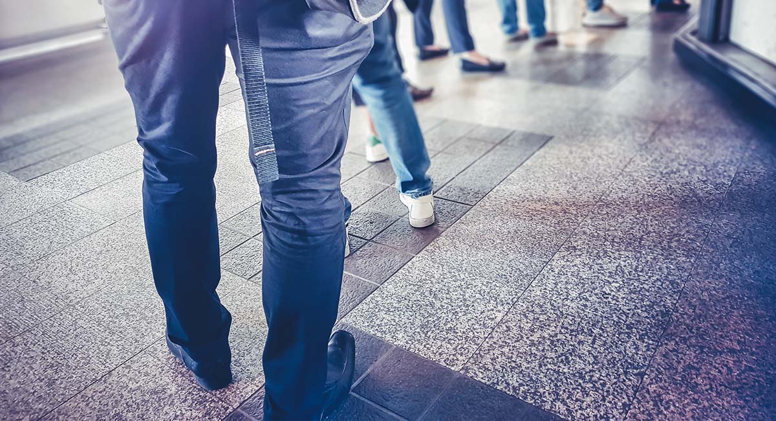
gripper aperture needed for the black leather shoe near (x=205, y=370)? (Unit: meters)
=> 0.10 metres
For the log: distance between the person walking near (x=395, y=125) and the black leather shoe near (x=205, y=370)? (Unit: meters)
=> 0.99 metres
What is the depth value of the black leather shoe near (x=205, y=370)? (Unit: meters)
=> 2.33 metres
